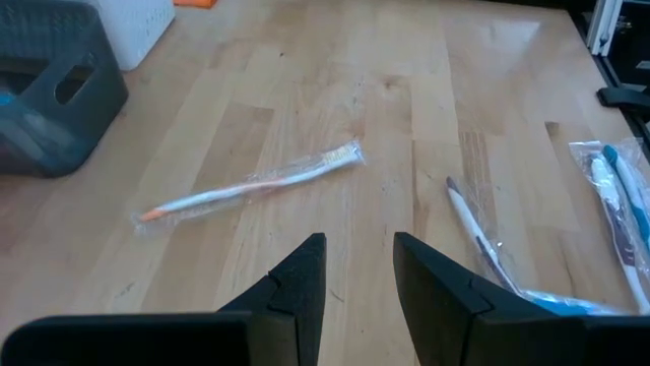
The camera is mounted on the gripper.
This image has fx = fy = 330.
Given the fingertips' 60 cm straight-line range, does the toothbrush at (605, 181) lie in range? yes
Seen in this image, does the gripper lie right or left of the dark grey bin at (64, 93)? right
can you tell me if the dark grey bin at (64, 93) is down or up from the toothbrush at (605, 181) in the picture? up
